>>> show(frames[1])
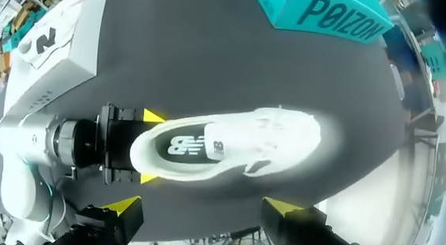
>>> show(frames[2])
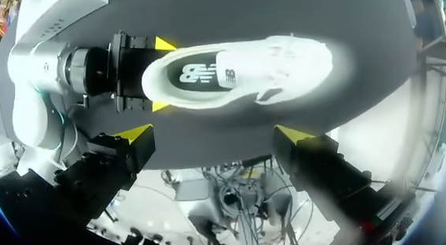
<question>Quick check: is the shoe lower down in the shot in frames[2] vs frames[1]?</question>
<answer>no</answer>
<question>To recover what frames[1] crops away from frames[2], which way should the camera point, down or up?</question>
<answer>down</answer>
